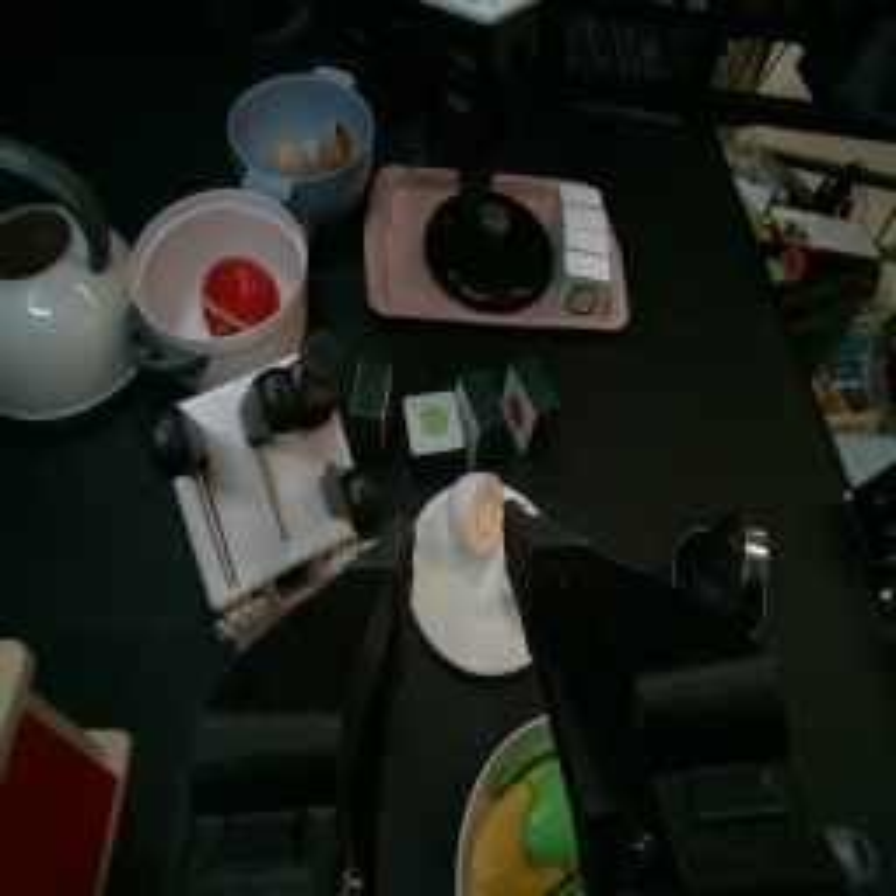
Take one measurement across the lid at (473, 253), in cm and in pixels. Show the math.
Real size ≈ 11.2 cm
Opposite edges: (425, 253), (551, 253)
Size in pixels = 551 − 425 = 126 px
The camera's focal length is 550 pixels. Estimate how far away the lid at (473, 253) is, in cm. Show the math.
Distance from the camera = focal length × real size / size in pixels = 550 × 11.2 / 126 = 48.9 cm
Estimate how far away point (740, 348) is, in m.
0.475
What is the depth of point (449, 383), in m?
0.429
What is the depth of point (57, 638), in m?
0.317
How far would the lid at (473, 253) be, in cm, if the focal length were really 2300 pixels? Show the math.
Distance from the camera = focal length × real size / size in pixels = 2300 × 11.2 / 126 = 204.4 cm
